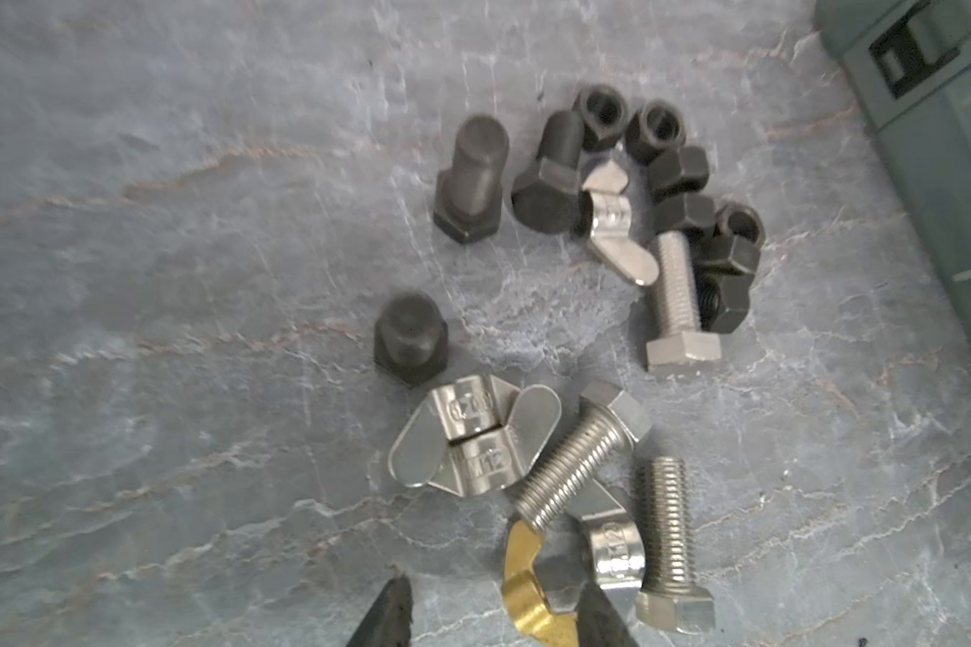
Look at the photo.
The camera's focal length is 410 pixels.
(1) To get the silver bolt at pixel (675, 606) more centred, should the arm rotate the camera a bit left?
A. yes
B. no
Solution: B
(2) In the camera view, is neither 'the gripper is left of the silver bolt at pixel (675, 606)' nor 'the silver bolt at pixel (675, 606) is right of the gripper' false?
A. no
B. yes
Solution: B
